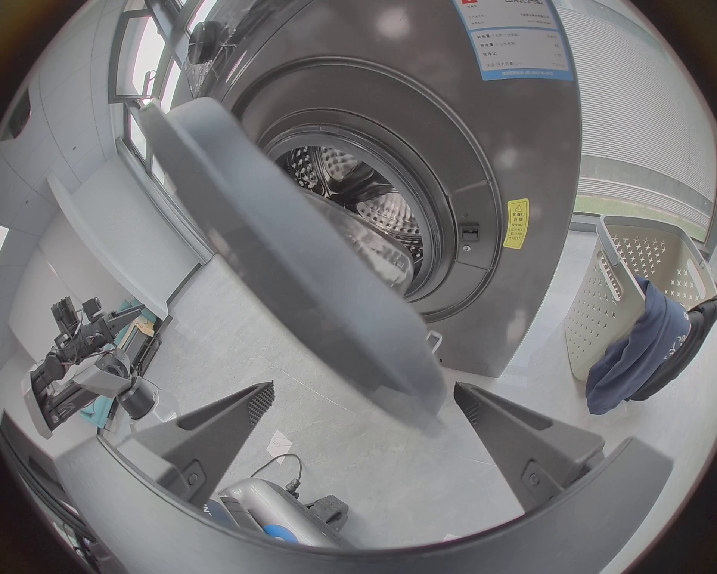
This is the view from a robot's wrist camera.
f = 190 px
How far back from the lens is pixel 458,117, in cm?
Approx. 10.4 cm.
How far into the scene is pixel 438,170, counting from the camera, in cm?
Approx. 15.1 cm.
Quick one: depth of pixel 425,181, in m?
Approx. 0.167 m.
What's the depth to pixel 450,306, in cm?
Approx. 29.3 cm.
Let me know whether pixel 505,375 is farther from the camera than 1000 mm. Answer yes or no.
No.
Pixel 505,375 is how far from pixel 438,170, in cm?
Approx. 55.3 cm.
